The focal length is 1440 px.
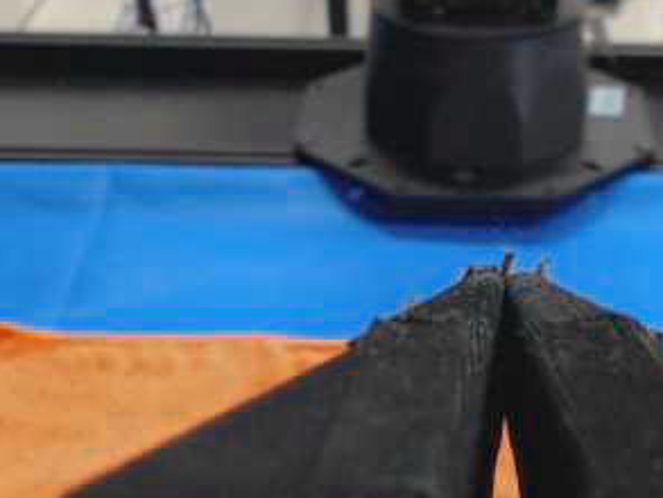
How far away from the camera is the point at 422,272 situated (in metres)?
0.717

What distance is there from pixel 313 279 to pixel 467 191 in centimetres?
10.4

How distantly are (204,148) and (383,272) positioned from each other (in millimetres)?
169

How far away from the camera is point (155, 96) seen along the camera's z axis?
2.951ft

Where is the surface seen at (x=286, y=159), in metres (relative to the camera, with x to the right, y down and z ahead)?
(-0.025, -0.051, 0.821)

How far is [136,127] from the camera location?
86.2 cm

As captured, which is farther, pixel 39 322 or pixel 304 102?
pixel 304 102

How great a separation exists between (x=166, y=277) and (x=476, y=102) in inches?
7.32

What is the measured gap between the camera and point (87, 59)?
93.4 centimetres

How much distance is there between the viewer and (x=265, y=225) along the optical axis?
76.0 cm

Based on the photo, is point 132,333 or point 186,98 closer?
point 132,333

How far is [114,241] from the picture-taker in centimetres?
75.0

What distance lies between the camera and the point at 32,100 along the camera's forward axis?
89.6 cm

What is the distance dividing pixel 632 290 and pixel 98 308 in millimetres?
258

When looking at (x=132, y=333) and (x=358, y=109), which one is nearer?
(x=132, y=333)

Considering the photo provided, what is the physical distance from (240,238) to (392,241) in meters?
0.078

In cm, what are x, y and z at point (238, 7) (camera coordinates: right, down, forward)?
(-9.5, -24.7, 149.0)

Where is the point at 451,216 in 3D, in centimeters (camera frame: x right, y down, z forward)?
(6.4, -1.7, 76.2)

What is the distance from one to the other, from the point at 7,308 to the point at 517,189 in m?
0.266

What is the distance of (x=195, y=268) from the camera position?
0.726 metres

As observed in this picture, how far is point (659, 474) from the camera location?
0.283 ft
